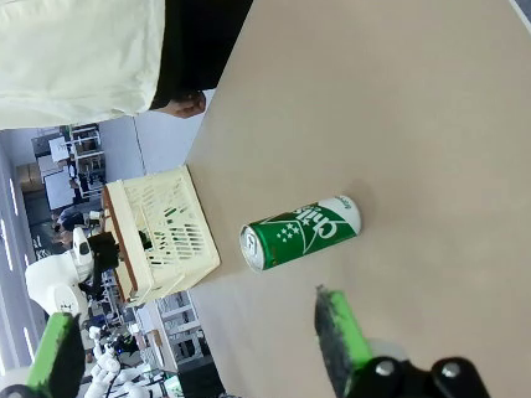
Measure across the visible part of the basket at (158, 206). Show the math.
True size ≈ 19.9 cm
Edge pixels: (121, 244), (207, 224)
Size in pixels = sqrt((207 - 121)^2 + (244 - 224)^2) = 88 px
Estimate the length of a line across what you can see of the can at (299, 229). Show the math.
True size ≈ 4.8 cm
Edge pixels: (294, 210), (307, 253)
Size in pixels = sqrt((307 - 294)^2 + (253 - 210)^2) = 45 px
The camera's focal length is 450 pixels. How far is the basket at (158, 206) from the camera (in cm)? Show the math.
Depth = focal length * true size / size in pixels = 450 * 19.9 / 88 = 101.8 cm
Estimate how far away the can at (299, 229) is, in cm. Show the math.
Depth = focal length * true size / size in pixels = 450 * 4.8 / 45 = 48.0 cm
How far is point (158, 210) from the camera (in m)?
0.999
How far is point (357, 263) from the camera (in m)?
0.520
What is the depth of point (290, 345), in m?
0.753
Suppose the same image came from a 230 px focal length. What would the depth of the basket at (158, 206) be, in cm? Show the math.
Depth = focal length * true size / size in pixels = 230 * 19.9 / 88 = 52.0 cm
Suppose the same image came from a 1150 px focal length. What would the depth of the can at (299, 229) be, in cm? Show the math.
Depth = focal length * true size / size in pixels = 1150 * 4.8 / 45 = 122.7 cm
